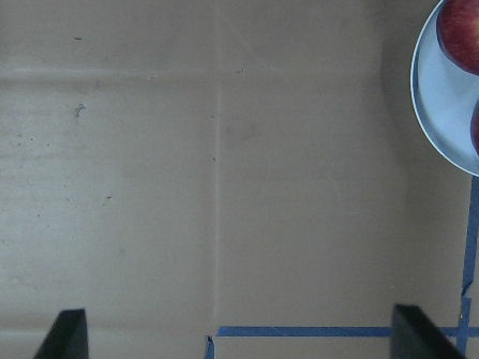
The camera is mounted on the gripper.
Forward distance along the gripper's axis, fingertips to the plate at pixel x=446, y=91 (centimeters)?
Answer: 26.5
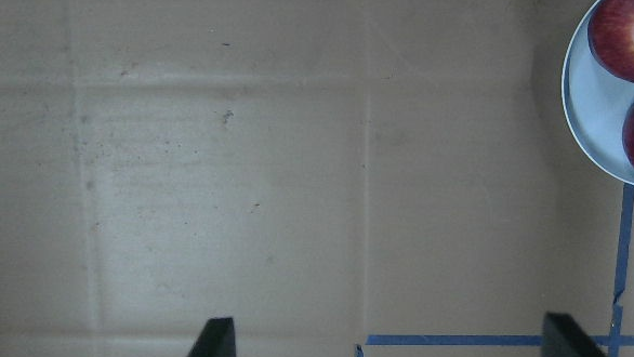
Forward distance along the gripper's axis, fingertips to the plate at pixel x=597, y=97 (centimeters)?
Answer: 26.5
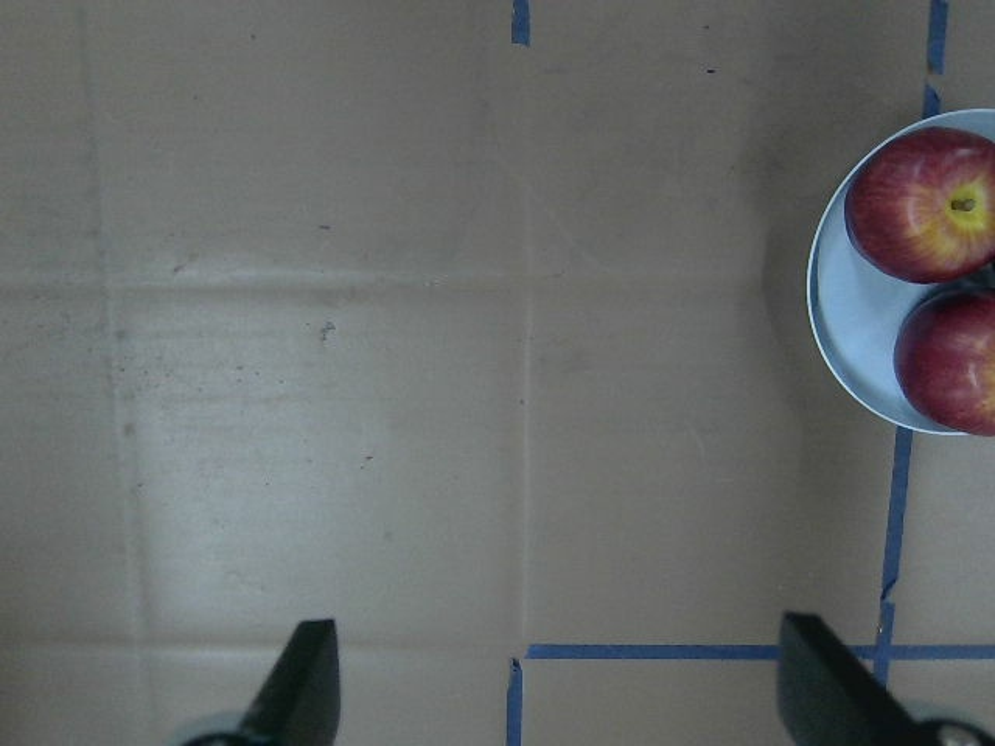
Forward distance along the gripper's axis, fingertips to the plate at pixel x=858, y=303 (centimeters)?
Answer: 26.5
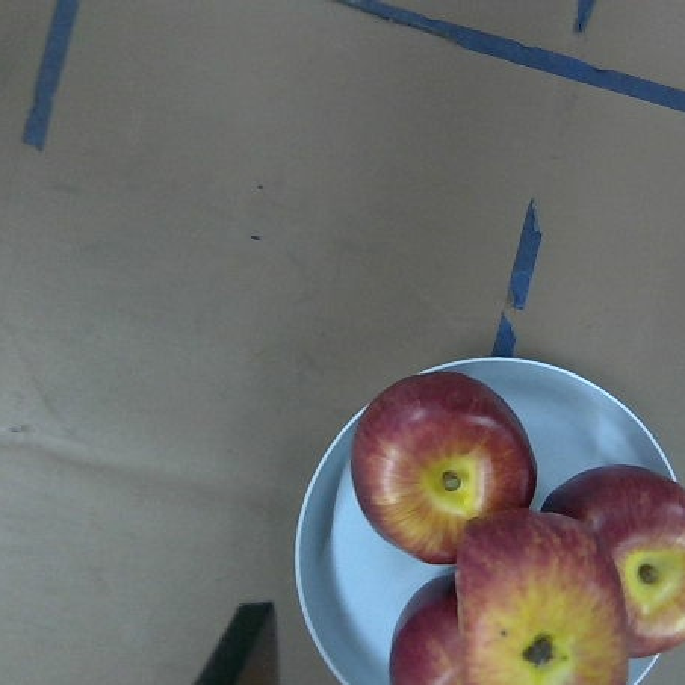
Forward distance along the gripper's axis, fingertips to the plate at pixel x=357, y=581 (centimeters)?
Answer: 16.4
